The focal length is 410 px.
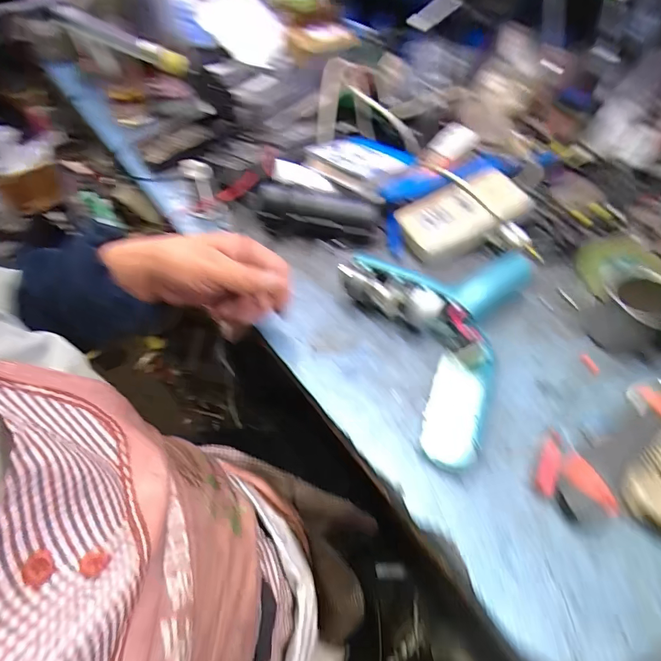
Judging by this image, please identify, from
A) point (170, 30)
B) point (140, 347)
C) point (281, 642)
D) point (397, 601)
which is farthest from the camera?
point (140, 347)

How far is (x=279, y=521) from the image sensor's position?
50.4 centimetres

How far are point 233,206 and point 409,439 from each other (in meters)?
0.400

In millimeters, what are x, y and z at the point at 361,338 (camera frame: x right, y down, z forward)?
(34, 9, 436)

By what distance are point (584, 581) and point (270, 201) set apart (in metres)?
0.505

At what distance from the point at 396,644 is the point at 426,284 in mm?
887

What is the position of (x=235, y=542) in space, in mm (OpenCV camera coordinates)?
(-88, 196, 375)

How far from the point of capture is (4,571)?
197mm

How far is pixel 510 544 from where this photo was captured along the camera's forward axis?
1.018 feet

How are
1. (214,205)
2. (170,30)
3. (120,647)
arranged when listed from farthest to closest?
(170,30)
(214,205)
(120,647)

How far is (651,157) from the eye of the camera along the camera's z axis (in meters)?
0.537

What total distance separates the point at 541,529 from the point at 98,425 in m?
0.342

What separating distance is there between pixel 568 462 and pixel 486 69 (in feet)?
1.929

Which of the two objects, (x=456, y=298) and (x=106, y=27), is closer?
(x=456, y=298)

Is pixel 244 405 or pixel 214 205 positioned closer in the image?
pixel 214 205

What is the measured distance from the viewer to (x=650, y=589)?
0.289 metres

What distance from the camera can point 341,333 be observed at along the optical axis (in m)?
0.443

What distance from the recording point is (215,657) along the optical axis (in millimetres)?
318

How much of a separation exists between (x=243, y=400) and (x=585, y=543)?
0.617m

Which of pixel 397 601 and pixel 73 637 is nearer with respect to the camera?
pixel 73 637

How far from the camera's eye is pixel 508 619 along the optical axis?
11.14 inches

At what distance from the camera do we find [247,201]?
55.8 cm

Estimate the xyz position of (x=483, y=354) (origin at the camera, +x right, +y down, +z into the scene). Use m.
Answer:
(0.142, 0.022, 0.378)
